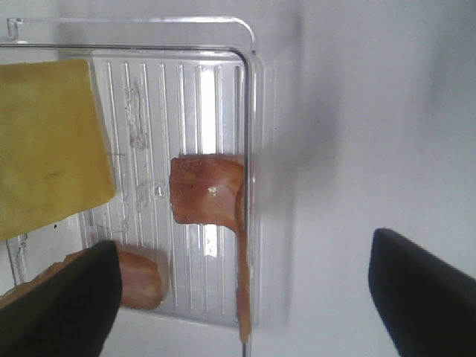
Seen from the wrist camera, the yellow cheese slice is offset from the fingertips by 10cm left.
Depth-wise, along the approach, the yellow cheese slice lies in front of the fingers by 9cm.
